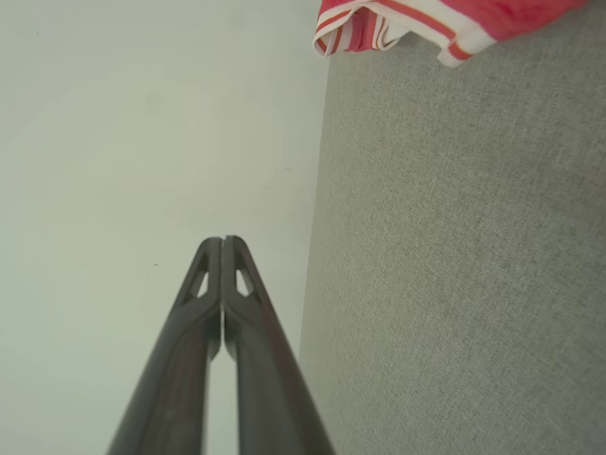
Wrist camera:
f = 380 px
> Please verify whether the lens is less than 3.4 inches from point (x=533, y=348).
No
> Please verify whether the lens is less than 3 inches from point (x=464, y=2).
No
> Please verify whether the lens is less than 4 inches from point (x=450, y=2).
No
> Please verify whether the lens is less than 8.6 inches from point (x=538, y=214).
Yes
> Please verify whether the lens is less than 10 inches from point (x=528, y=140).
Yes
